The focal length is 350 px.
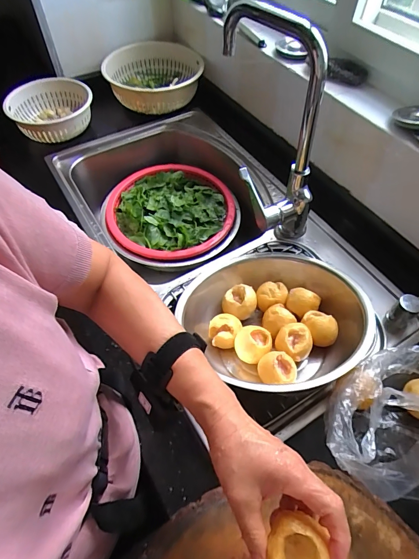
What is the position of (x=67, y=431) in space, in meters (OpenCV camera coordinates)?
(-0.095, 0.101, 0.231)

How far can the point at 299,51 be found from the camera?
2.325 feet

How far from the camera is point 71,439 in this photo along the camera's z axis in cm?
23.4

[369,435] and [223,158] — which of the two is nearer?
[369,435]

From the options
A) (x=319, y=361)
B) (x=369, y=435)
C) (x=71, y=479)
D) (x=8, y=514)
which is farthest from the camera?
(x=319, y=361)

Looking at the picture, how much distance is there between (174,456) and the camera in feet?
1.609

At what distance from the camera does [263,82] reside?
864 millimetres

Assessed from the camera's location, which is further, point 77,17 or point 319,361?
point 77,17

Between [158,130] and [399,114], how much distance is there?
605 millimetres

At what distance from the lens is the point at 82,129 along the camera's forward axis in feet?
2.969

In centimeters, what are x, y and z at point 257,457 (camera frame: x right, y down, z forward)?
(4.0, 14.9, 29.1)

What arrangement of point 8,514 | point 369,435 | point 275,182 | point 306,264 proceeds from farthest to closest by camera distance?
point 275,182 → point 306,264 → point 369,435 → point 8,514

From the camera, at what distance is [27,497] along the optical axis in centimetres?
21.1

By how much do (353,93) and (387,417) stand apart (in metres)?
0.584

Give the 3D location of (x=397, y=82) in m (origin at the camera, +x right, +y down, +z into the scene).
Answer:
(0.341, -0.356, 0.631)

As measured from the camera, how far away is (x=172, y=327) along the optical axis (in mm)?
360

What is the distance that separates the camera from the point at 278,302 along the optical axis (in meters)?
0.651

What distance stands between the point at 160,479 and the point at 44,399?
322 mm

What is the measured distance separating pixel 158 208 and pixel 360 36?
21.33 inches

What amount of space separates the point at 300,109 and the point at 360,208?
0.901ft

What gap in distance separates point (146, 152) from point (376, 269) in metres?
0.678

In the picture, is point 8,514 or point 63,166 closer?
point 8,514

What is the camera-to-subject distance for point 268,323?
62.4 centimetres
